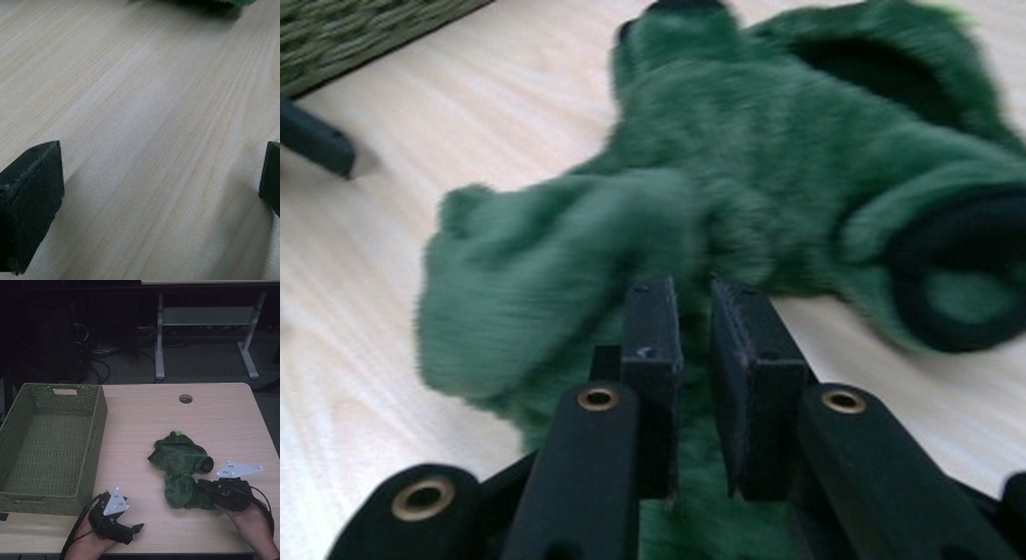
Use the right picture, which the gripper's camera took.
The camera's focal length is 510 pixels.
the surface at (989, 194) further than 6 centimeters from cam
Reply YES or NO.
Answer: YES
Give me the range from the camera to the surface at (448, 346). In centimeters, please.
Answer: The depth is 10.4 centimeters.
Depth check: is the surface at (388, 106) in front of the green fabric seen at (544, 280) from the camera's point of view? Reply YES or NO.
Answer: NO
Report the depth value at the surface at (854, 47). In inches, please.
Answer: Somewhere near 8.2 inches.
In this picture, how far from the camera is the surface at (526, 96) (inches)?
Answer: Looks like 10.2 inches.
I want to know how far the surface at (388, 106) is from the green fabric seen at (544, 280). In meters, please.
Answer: Just about 0.224 meters.
